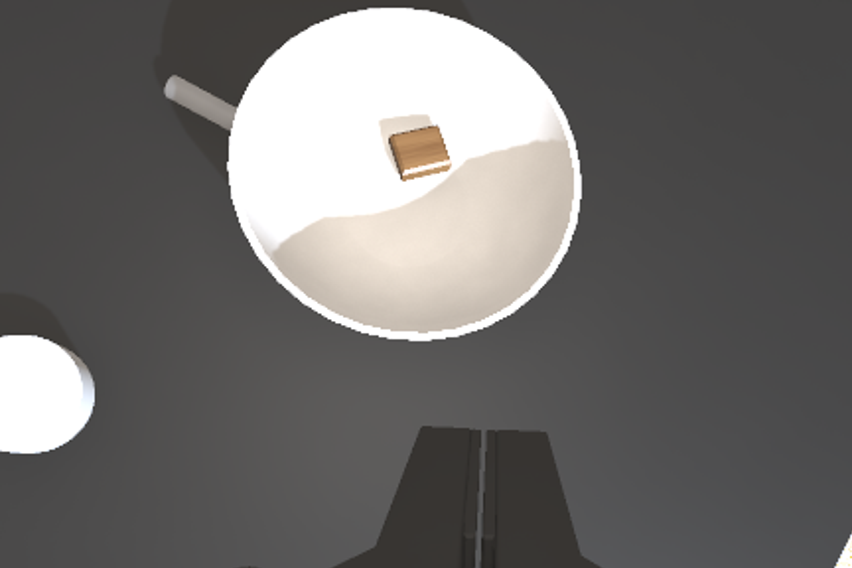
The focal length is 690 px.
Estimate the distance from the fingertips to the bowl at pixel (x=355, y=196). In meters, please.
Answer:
0.249 metres
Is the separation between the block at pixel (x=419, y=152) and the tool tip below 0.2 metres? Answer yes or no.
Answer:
no
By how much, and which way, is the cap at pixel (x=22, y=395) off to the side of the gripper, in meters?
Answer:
left by 0.189 metres
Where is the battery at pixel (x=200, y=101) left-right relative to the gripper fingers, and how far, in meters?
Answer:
left by 0.133 metres
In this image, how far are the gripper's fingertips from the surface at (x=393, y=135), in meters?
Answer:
0.254 metres
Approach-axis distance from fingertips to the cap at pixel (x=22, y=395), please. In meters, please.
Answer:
0.159 metres
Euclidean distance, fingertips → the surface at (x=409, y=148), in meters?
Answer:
0.250 metres
